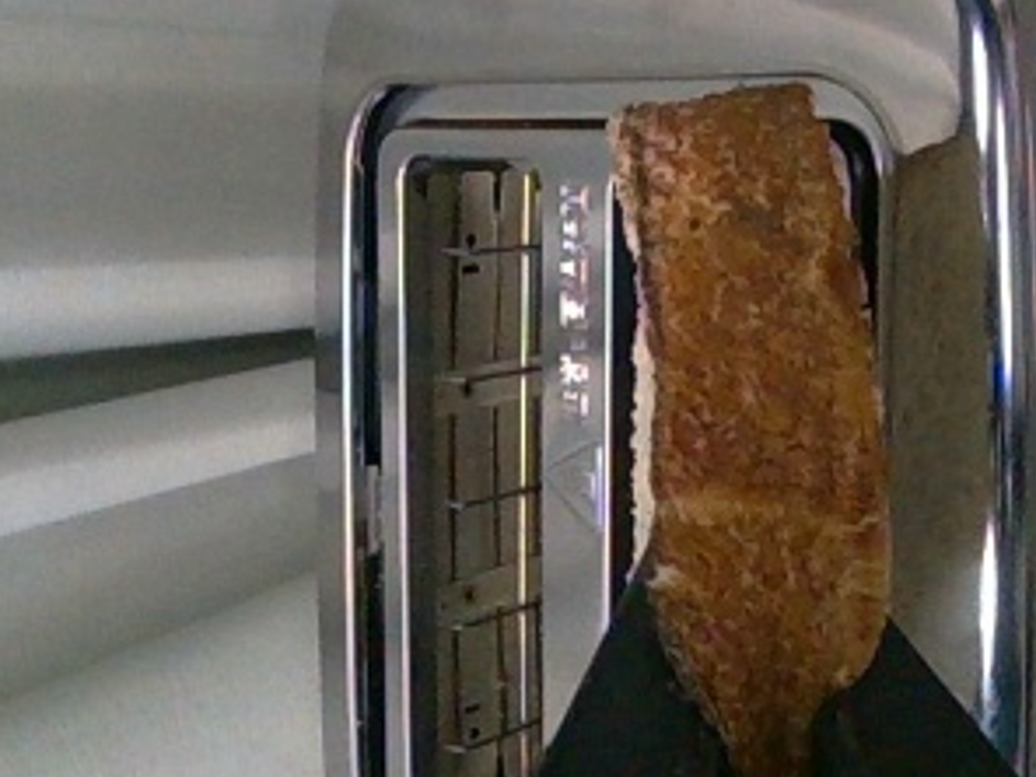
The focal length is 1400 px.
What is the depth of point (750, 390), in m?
0.08
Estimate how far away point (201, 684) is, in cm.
37.3
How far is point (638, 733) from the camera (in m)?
0.07
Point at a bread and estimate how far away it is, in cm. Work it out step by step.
Position in the image: (761, 456)
Opposite edges: (639, 486), (883, 463)
Size in the image = √((883 - 639)² + (486 - 463)²) = 245 px
Actual size ≈ 1.4 cm
Distance from the camera = focal length · actual size / size in the image = 1400 · 1.4 / 245 = 8.0 cm
